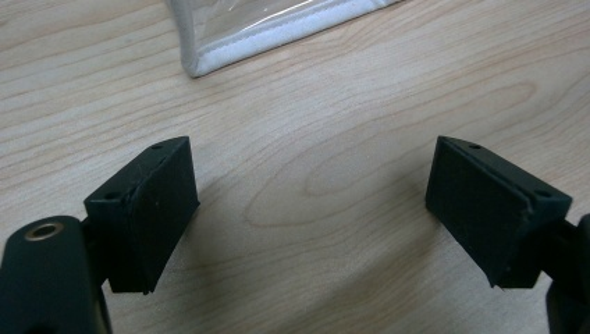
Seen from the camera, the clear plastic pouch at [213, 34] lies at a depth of 0.131 m.
